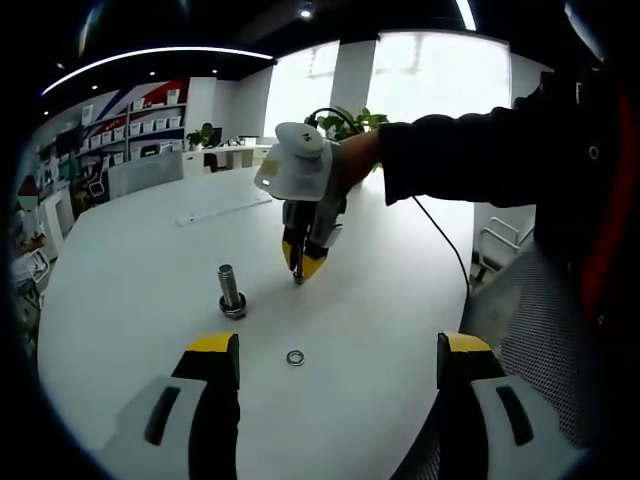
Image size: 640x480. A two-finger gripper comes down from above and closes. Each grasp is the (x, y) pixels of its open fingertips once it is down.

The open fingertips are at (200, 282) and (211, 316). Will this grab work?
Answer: No

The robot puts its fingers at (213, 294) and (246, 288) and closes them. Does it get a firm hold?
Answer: Yes

